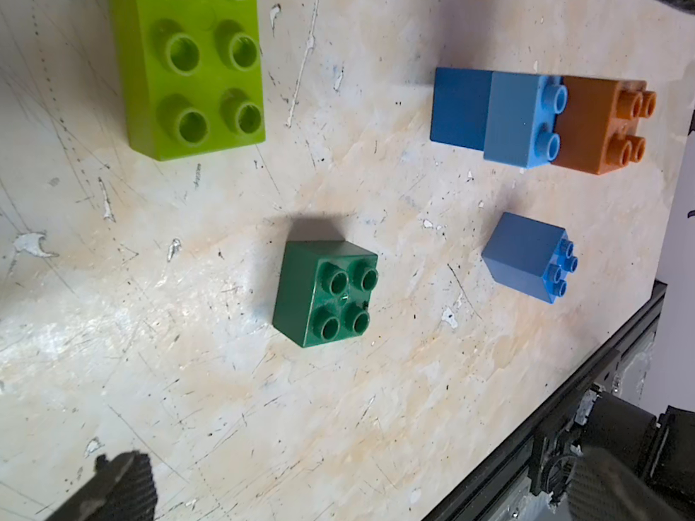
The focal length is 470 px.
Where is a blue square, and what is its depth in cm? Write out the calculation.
Location: (527, 254)
Endpoints: (517, 289), (544, 223)
Span in pixels = √((544 - 517)² + (289 - 223)²) = 71 px
Real span ≈ 4.0 cm
Distance from the camera = focal length × real span / span in pixels = 470 × 4.0 / 71 = 26.5 cm
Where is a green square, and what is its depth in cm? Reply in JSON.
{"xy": [329, 272], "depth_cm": 16.4}
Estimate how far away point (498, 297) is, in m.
0.32
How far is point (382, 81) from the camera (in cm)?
19.3
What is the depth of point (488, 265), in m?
0.29
